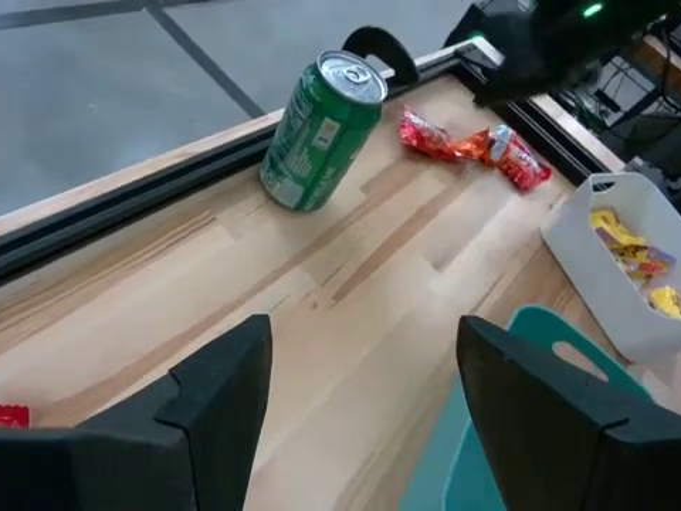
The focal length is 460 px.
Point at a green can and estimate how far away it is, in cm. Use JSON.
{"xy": [332, 112], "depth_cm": 31.2}
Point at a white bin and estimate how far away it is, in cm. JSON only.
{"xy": [647, 335], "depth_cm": 44.3}
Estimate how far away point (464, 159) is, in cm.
55.0
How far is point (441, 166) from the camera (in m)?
0.528
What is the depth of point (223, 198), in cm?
37.3
